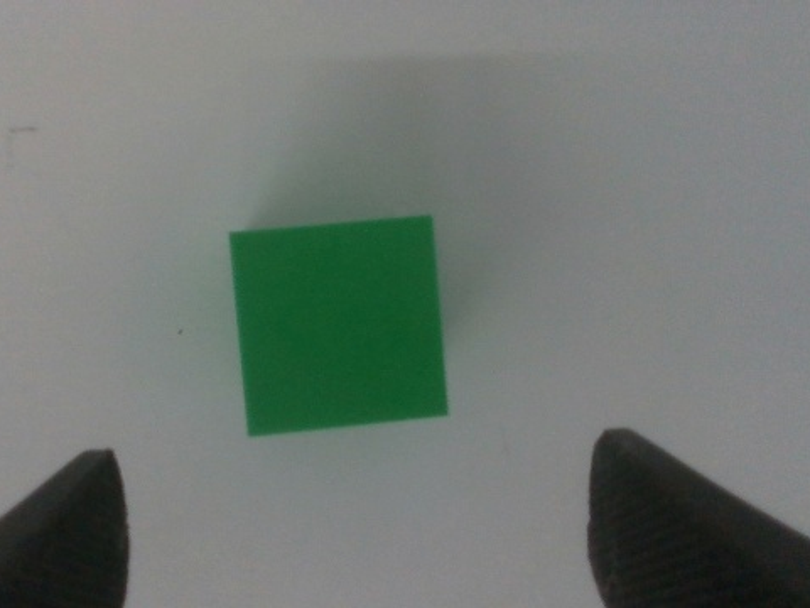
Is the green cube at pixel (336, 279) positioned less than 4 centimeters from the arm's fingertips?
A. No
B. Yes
A
